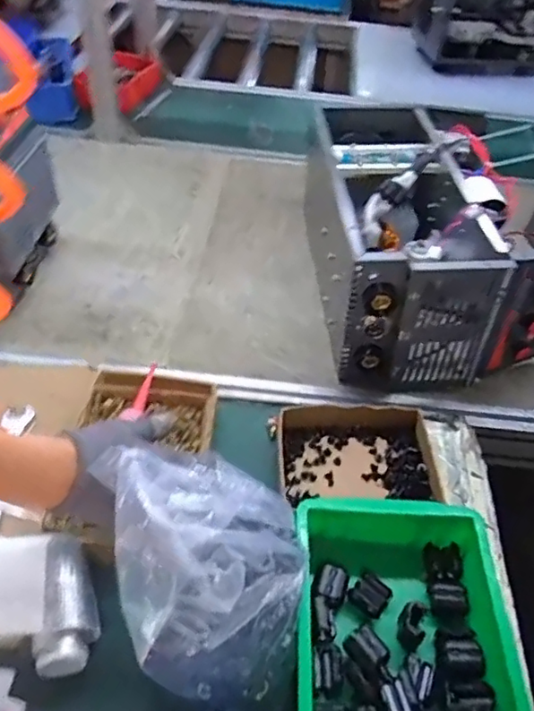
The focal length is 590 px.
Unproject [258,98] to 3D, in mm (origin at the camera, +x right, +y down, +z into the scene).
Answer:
(-18, -620, 1400)

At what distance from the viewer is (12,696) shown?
50.3 cm

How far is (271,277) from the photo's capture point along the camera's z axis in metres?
0.93

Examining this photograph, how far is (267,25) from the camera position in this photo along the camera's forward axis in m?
1.91

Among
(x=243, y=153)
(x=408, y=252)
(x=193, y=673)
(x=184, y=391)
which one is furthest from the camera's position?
(x=243, y=153)

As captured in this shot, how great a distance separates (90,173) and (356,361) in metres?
0.72

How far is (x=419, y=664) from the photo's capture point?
51.9 centimetres

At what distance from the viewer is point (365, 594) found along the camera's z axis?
0.56m

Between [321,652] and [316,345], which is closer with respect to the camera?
[321,652]

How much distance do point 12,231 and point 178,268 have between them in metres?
0.24

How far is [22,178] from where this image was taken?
826 mm

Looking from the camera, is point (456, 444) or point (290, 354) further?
point (290, 354)

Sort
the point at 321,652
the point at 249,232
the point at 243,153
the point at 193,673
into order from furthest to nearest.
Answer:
the point at 243,153 → the point at 249,232 → the point at 321,652 → the point at 193,673

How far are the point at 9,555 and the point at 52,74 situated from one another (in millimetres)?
1109

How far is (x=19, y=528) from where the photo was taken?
0.59m

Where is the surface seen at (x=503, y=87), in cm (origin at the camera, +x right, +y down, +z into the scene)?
(65.9, -74.5, 158.3)

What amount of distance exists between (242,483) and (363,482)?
0.597 ft

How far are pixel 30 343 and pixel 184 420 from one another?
0.27 meters

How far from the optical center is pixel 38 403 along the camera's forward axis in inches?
27.72

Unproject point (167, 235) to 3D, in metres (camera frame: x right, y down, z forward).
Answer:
(-0.173, -0.212, 1.031)

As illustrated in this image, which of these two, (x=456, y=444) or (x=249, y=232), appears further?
(x=249, y=232)

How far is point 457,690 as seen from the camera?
495 millimetres

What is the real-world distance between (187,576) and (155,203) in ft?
2.71
